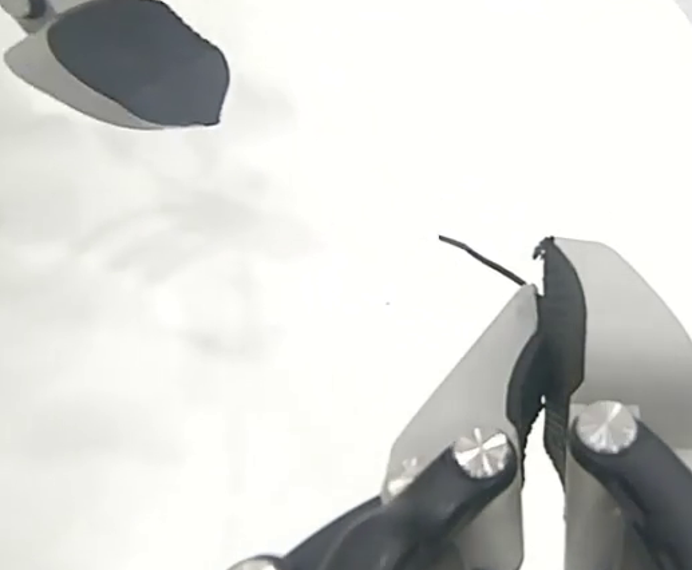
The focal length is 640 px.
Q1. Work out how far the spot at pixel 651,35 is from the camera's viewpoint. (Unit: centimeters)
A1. It's roughly 50.7cm from the lens.

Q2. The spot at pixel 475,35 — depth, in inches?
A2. About 18.4in from the camera.

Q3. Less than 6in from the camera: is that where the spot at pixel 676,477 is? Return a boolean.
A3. True

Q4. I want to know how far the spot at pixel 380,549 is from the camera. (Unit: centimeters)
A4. Maybe 7.6cm.

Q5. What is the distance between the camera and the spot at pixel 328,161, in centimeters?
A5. Close to 38.8cm.

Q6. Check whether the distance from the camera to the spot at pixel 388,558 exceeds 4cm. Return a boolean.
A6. True

